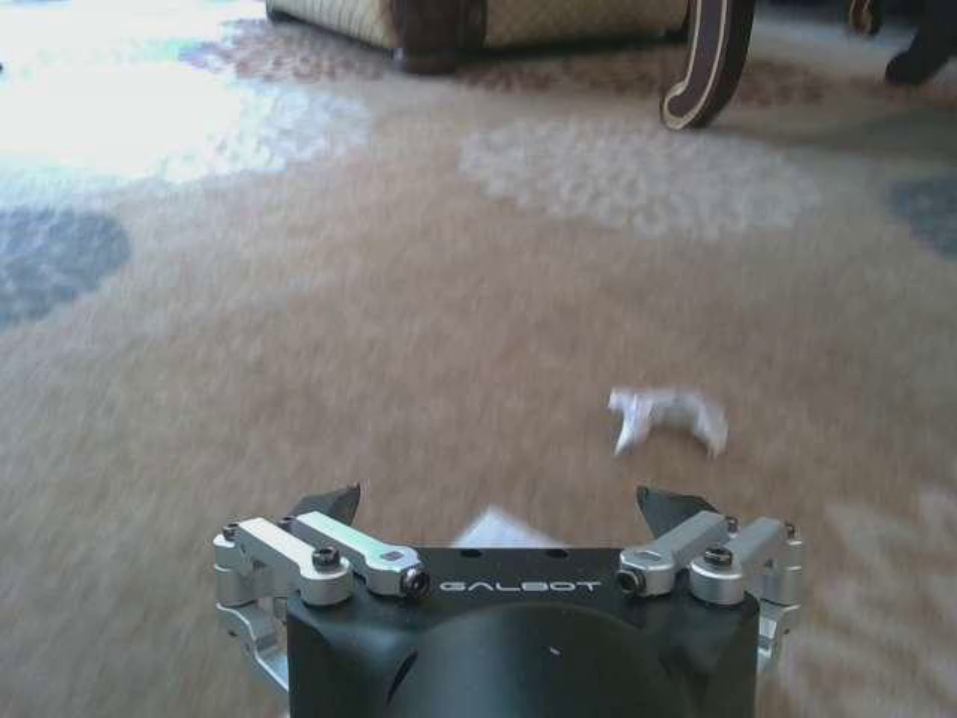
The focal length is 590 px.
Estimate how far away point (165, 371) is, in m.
0.390
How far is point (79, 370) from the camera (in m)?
0.387
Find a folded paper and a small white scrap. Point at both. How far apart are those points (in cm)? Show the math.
Folded paper: pixel (501, 527), depth ≈ 29.7 cm
Small white scrap: pixel (669, 418), depth ≈ 35.6 cm
Gap in the image plane ≈ 11.6 cm
Depth gap = 35.6 - 29.7 = 5.9 cm
Total distance = √(gap in the image plane² + depth gap²) = √(11.6² + 5.9²) = 13.0 cm
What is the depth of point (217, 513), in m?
0.299
